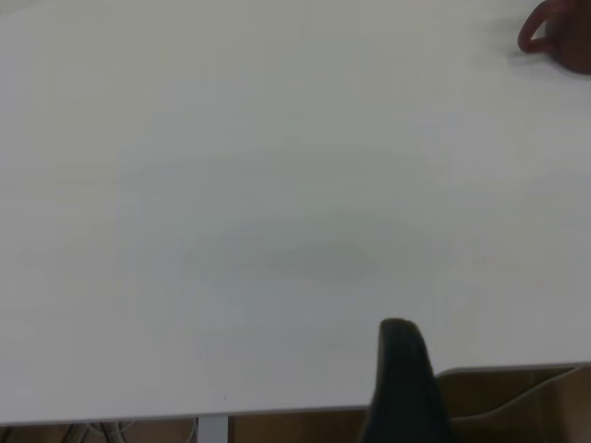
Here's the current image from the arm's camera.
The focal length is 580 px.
Input: Can you tell if point x=389, y=188 is closer to the camera than point x=39, y=21?
Output: Yes.
Input: Can you tell if point x=415, y=202 is closer to the camera than point x=302, y=39?
Output: Yes.
Input: Can you tell if point x=507, y=428 is closer to the camera than point x=13, y=360?
Output: No.
Input: What distance is there between point x=302, y=39 and point x=278, y=374? A rough figure will do.
Output: 346 mm
Input: What's the camera depth reading for point x=278, y=374? A rough figure will do.
Output: Around 470 mm.
